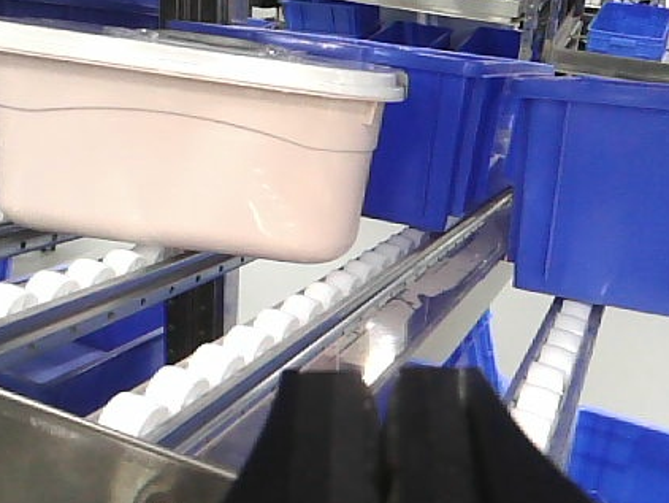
The camera's distance to the spot at [666, 251] is greater than its distance to the spot at [311, 405] by 47.7 cm.
Measured in 3D, the distance from the spot at [311, 405] to the bin located at [176, 156] is 46.3 cm.
In camera coordinates, the bin located at [176, 156] has a depth of 54.6 cm.
The spot at [202, 181] has a depth from the camera of 55.3 cm.
